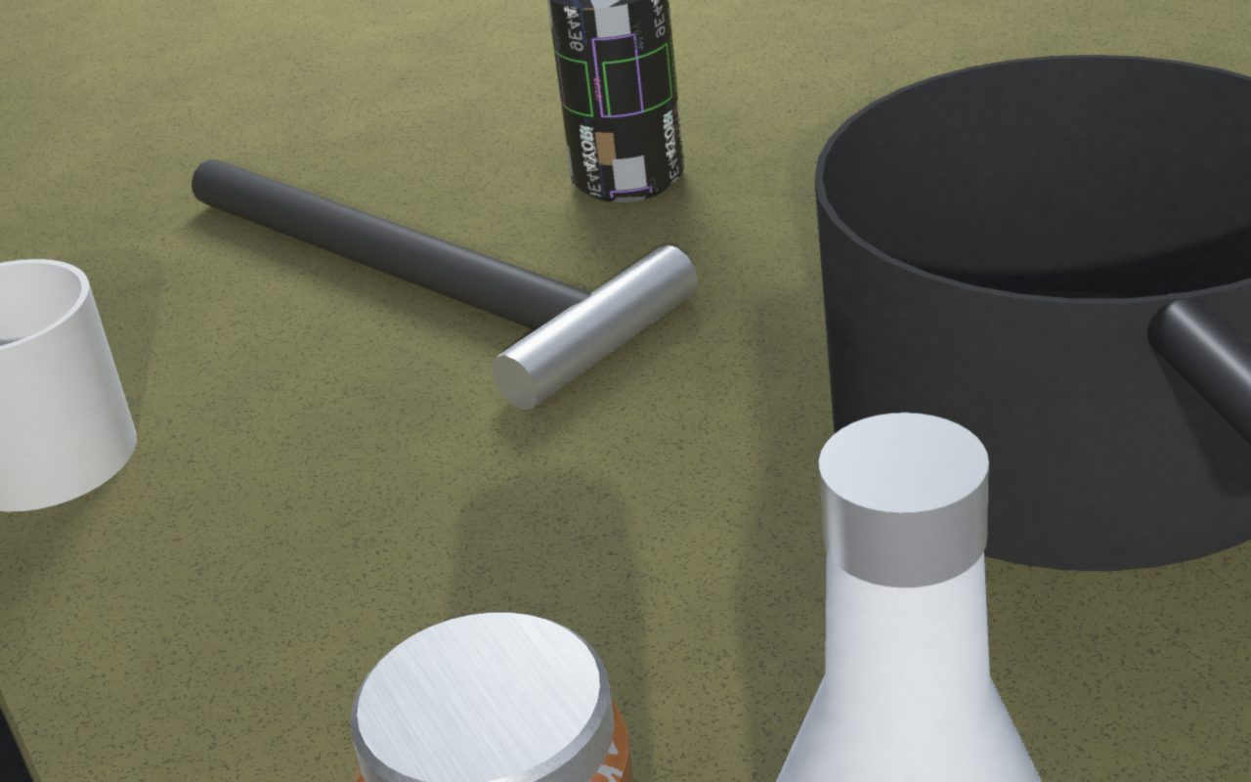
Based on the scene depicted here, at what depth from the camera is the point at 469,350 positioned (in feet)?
2.623

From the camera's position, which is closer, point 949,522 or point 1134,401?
point 949,522

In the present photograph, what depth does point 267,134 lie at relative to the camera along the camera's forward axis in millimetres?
1024

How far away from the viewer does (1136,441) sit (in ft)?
1.950

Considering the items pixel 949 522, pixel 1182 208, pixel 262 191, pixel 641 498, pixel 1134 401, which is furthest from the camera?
pixel 262 191

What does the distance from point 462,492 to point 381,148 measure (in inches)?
13.53

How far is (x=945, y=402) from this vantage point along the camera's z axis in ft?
2.011

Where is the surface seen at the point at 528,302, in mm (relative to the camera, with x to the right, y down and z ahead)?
(-44, -40, 791)

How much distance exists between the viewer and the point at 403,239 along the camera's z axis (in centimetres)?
84.4

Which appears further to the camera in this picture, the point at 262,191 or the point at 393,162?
the point at 393,162

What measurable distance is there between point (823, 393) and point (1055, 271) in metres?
0.126

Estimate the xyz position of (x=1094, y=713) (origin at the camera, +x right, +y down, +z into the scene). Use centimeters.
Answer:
(15.4, 10.6, 57.1)

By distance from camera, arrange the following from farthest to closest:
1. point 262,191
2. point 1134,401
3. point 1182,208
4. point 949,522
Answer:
point 262,191 → point 1182,208 → point 1134,401 → point 949,522

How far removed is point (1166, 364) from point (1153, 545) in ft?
0.260

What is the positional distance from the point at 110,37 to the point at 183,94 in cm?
13.3

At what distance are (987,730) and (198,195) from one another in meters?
0.697

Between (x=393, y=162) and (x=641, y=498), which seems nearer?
(x=641, y=498)

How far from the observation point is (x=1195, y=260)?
2.446 feet

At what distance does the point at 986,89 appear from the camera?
73.0 cm

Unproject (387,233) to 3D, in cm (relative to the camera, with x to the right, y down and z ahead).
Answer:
(-11.6, -7.7, 85.1)

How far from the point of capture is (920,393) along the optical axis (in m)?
0.619

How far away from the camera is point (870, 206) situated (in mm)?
723

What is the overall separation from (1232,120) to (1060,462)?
191 mm
